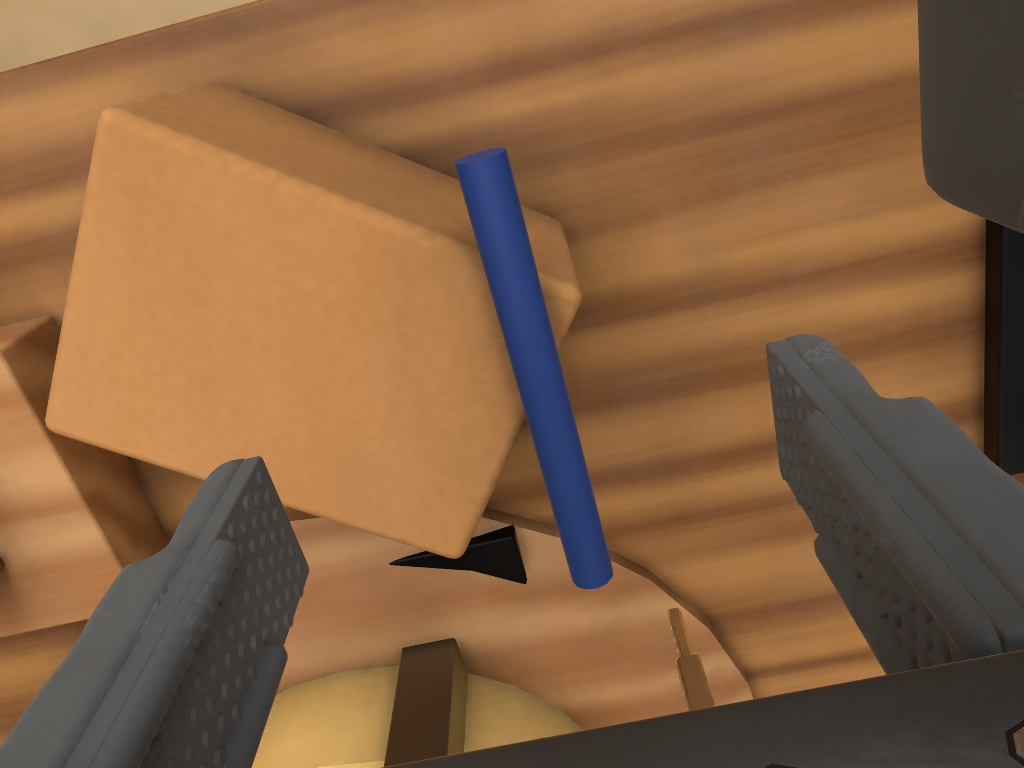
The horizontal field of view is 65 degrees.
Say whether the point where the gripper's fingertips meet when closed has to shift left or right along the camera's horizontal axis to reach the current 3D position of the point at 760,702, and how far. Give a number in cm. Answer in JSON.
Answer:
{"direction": "right", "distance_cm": 1.7}

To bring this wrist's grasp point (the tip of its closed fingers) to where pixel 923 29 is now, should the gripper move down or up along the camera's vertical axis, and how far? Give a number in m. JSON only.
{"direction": "up", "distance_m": 0.042}

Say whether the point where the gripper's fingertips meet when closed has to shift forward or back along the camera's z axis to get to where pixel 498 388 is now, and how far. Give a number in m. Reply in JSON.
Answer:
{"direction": "forward", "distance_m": 0.124}

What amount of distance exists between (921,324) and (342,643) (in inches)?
13.04

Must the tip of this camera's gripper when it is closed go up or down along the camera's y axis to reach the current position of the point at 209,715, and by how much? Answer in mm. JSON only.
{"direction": "down", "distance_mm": 32}

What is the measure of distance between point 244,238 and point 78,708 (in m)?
0.182

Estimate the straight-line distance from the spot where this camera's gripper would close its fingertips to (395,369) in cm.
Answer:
12.9

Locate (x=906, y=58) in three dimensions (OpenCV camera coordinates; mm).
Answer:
(161, -133, 326)

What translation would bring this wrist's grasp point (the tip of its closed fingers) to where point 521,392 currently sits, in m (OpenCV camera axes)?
(0.001, -0.012, 0.112)

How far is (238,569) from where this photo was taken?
0.431ft

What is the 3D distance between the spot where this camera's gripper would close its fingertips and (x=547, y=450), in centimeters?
11.8

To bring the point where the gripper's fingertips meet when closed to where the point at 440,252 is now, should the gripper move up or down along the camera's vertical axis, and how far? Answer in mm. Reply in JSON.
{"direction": "up", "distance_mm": 57}

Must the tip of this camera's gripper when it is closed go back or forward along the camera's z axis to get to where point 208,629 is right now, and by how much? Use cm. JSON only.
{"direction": "back", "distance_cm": 3.4}

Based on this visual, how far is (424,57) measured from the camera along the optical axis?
32.4 cm

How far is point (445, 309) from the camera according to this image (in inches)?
10.41

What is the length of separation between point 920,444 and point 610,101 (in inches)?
10.27

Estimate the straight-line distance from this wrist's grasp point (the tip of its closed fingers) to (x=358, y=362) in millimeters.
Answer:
133

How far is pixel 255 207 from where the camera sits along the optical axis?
9.81 inches

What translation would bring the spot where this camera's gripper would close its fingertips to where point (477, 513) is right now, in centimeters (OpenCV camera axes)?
(-1.5, 3.4, 14.7)

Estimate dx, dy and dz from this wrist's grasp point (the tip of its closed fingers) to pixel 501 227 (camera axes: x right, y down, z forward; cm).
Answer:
(-0.5, -6.2, 8.4)
